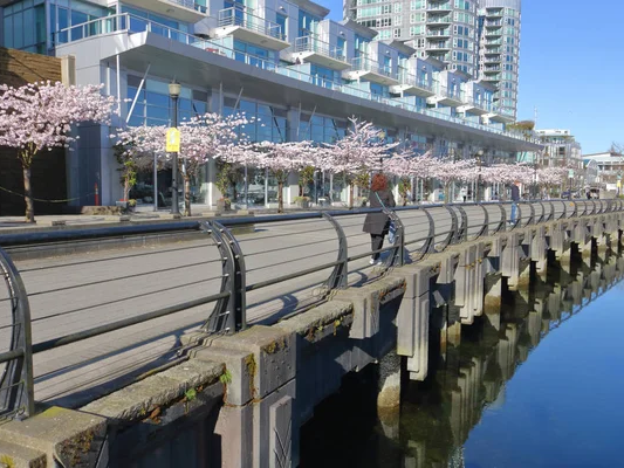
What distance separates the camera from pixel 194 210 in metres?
31.1

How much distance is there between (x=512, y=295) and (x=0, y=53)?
23.3m

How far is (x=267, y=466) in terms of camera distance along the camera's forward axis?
16.2ft

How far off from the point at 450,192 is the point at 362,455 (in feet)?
197

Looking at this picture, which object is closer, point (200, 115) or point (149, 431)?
point (149, 431)

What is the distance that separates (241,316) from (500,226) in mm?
13232

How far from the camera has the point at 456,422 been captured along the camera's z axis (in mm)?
9657

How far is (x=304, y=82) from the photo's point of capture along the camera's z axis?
1414 inches

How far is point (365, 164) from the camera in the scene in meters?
39.9

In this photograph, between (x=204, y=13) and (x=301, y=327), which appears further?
(x=204, y=13)

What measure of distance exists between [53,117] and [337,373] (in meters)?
18.1

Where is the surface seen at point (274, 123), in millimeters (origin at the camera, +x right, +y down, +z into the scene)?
(-2527, -7473, 39193)

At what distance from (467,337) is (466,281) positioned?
285 centimetres

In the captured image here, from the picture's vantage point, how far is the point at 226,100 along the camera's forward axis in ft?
114

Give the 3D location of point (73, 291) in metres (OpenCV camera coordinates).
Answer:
(-3.50, 0.85, 8.55)

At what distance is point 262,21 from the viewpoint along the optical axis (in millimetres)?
41581

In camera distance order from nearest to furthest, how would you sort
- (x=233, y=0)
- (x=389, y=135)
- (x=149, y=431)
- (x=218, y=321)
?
(x=149, y=431)
(x=218, y=321)
(x=233, y=0)
(x=389, y=135)

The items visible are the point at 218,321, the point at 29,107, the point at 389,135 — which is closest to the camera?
the point at 218,321

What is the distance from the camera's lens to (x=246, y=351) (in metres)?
4.61

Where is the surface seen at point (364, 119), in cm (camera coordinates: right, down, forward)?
(432, -935, 4742)

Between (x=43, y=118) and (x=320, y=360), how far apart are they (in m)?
18.3

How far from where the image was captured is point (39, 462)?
2.88 meters

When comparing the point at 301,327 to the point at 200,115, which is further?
the point at 200,115
